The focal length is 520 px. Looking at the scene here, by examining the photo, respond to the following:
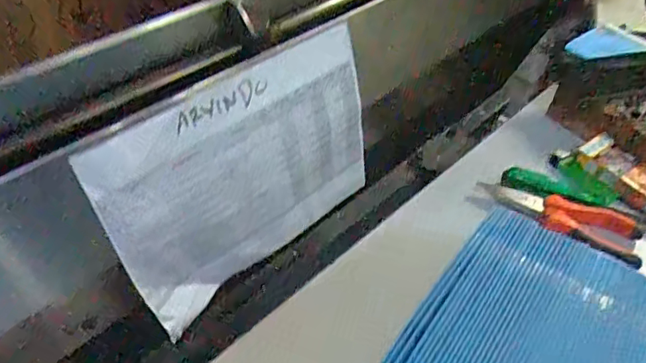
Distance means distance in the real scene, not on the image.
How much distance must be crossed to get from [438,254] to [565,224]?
0.405 ft

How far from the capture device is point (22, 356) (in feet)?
1.432

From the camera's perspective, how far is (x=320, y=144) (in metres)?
0.552

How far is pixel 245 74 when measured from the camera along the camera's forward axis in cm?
46.0

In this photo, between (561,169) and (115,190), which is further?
(561,169)

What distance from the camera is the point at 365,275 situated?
47.6 cm

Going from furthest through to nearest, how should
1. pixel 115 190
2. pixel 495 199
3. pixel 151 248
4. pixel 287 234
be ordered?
pixel 287 234 > pixel 495 199 > pixel 151 248 > pixel 115 190

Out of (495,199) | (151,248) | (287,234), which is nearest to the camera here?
(151,248)

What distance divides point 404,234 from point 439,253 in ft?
0.124

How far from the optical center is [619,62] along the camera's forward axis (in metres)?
0.635

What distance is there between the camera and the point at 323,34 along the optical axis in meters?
0.518

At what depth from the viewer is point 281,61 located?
0.489 metres

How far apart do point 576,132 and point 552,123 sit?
0.031 meters

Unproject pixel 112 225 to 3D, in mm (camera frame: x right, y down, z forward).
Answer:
(-168, 35, 416)

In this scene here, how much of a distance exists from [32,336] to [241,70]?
28.3 cm

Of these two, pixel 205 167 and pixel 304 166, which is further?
pixel 304 166

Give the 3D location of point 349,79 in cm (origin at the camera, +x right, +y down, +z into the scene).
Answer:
(2.9, -10.8, 55.5)

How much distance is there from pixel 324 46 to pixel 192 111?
0.160 metres

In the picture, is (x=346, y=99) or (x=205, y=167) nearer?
(x=205, y=167)

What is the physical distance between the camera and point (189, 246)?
0.486 metres

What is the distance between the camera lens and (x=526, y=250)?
0.345m

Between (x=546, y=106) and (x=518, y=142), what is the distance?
0.183 feet

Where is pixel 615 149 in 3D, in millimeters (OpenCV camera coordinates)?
(312, -34, 556)
